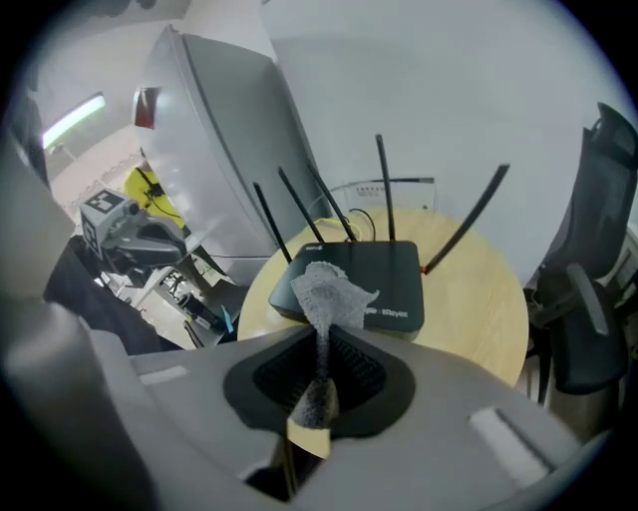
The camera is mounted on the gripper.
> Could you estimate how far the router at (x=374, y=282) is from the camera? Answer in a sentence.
The camera is 22.3 cm from the router at (x=374, y=282).
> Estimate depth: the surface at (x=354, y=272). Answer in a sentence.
The surface at (x=354, y=272) sits about 25.1 cm away.
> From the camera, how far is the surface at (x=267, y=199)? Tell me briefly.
About 50.5 cm from the camera.
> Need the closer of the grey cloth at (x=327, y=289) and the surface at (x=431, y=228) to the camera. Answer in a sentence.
The closer one is the grey cloth at (x=327, y=289).
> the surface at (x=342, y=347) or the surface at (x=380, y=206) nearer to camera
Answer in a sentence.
The surface at (x=342, y=347) is nearer the lens.
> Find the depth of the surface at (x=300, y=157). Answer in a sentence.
Its depth is about 68.5 cm.
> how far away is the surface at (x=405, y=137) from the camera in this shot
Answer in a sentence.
It's roughly 33.3 cm from the lens.
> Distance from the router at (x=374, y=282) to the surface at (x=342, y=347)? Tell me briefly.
15.6 cm or so.
